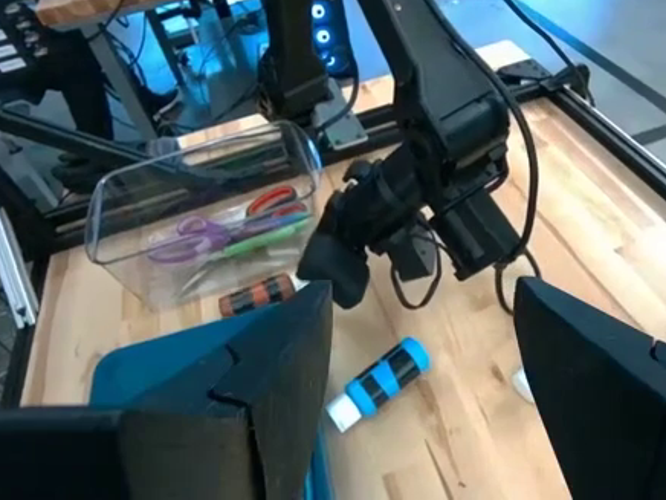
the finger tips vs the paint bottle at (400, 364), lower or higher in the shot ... higher
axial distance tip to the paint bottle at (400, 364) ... 27 centimeters
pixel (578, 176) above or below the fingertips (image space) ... above
